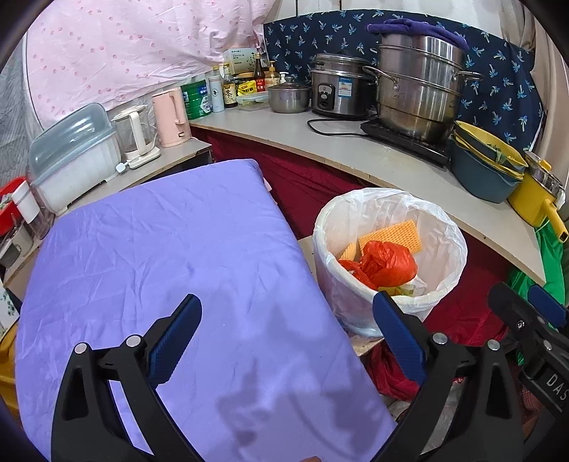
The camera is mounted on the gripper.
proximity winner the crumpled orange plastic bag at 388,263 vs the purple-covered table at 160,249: The crumpled orange plastic bag
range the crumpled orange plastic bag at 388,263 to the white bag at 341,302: 87mm
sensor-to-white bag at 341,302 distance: 300mm
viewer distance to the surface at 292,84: 751mm
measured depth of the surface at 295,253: 332mm
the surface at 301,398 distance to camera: 181mm
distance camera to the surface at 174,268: 305mm
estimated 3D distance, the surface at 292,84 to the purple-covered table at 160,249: 795mm
